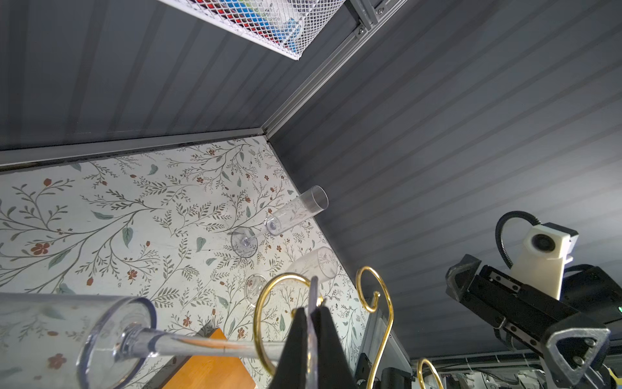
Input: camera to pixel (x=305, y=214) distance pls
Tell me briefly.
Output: The distance between the lens and pixel (x=305, y=214) is 0.403 metres.
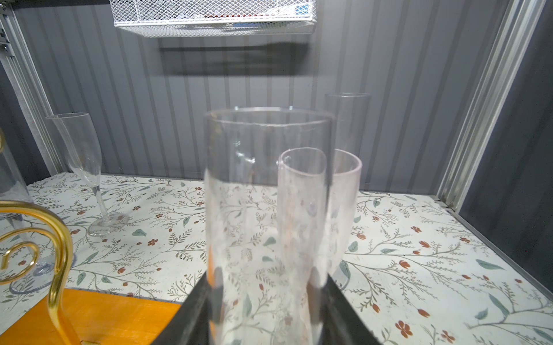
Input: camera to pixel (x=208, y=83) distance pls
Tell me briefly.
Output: The distance between the lens and pixel (x=208, y=83) is 0.515 metres.
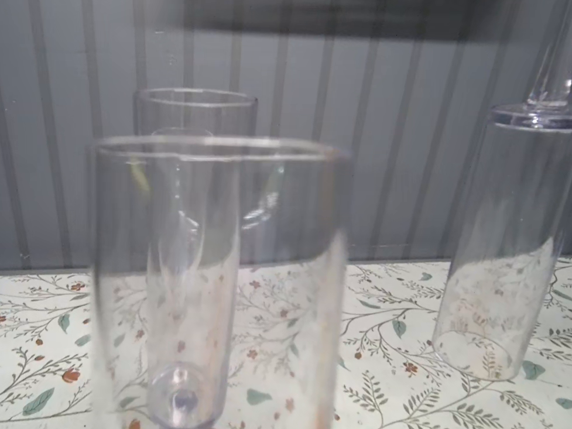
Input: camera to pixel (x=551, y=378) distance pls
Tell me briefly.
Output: The distance between the lens and pixel (x=551, y=378) is 0.420 metres.
